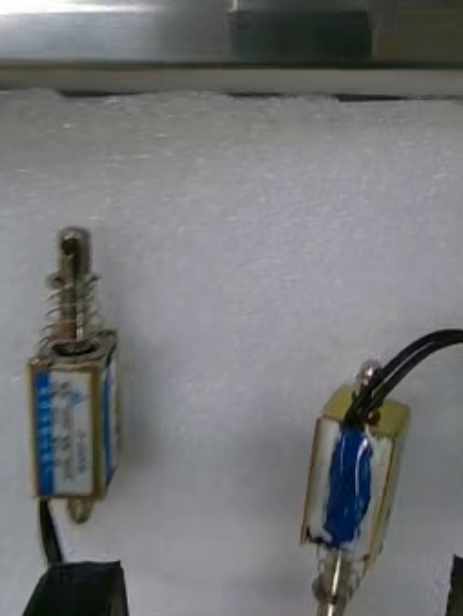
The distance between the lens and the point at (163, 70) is 0.11 metres.
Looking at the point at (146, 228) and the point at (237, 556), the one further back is the point at (237, 556).
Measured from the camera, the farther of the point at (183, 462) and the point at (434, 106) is the point at (183, 462).
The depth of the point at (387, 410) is 0.15 metres.
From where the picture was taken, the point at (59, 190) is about 0.14 metres away.
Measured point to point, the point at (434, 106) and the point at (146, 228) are 0.06 metres apart.
